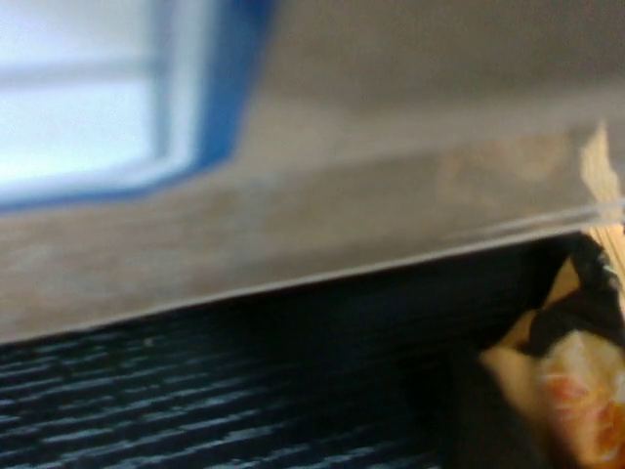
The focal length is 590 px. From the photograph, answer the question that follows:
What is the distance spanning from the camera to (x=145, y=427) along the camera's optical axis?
0.450 ft

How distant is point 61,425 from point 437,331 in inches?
3.65

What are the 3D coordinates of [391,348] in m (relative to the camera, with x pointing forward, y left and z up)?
(0.150, -0.021, -0.027)

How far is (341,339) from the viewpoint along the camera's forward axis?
14.8cm

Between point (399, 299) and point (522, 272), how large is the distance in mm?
35

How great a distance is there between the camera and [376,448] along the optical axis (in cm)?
14.4

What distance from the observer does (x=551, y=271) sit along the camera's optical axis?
0.160m

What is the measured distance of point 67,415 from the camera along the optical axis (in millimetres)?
135

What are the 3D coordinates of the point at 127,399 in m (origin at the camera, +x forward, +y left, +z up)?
(0.137, 0.042, -0.036)

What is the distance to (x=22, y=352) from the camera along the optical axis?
0.135 meters

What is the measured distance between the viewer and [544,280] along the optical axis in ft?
0.522

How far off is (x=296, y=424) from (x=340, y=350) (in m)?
0.021

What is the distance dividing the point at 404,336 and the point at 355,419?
0.024m

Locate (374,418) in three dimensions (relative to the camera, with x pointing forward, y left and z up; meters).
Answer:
(0.146, -0.016, -0.043)

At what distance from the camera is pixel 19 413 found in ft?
0.435

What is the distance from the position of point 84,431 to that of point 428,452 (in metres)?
0.081

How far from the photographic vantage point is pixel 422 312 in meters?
0.153
